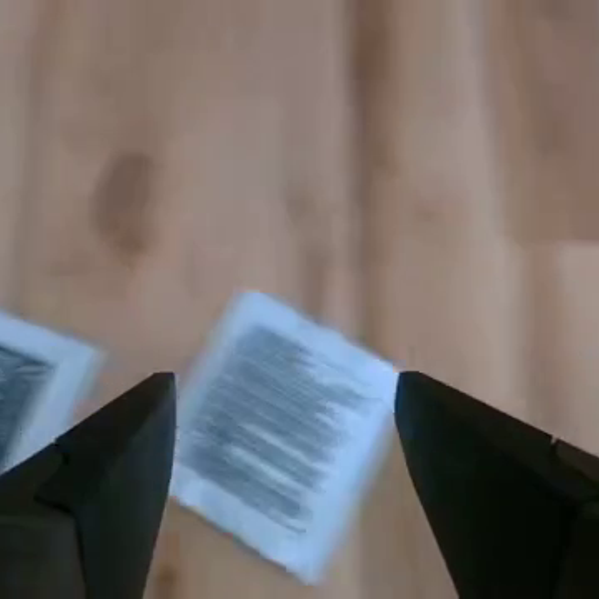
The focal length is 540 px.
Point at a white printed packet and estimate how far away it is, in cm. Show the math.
Position in the image: (287, 393)
Opposite edges: (226, 530), (330, 329)
Apparent size = √((330 - 226)² + (530 - 329)²) = 226 px
Actual size ≈ 5.8 cm
Depth = focal length · actual size / apparent size = 540 · 5.8 / 226 = 13.9 cm
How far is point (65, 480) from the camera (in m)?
0.063
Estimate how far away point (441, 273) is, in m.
0.152
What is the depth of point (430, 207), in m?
0.157
